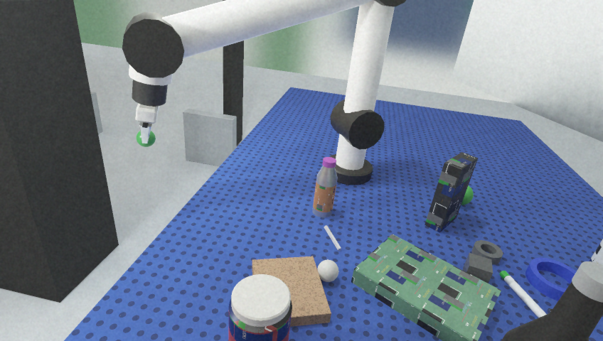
[request] Tell me the distance between the camera and the box at pixel column 450, row 191. I need it in cm.
[reply] The box at pixel column 450, row 191 sits about 79.2 cm away.
[request] Tell me the distance between the camera and the surface at column 298, row 298. I need it in cm.
[reply] The surface at column 298, row 298 sits about 59.7 cm away.
[request] Tell me the distance between the camera and the jar at pixel column 260, row 310. I need it in cm.
[reply] The jar at pixel column 260, row 310 sits about 43.9 cm away.
[request] Tell me the distance between the camera and the marker at pixel column 522, row 294. I need it in cm.
[reply] The marker at pixel column 522, row 294 sits about 67.1 cm away.
[request] Tell me the distance between the camera and the surface at column 351, row 167. I need it in cm.
[reply] The surface at column 351, row 167 sits about 100.3 cm away.
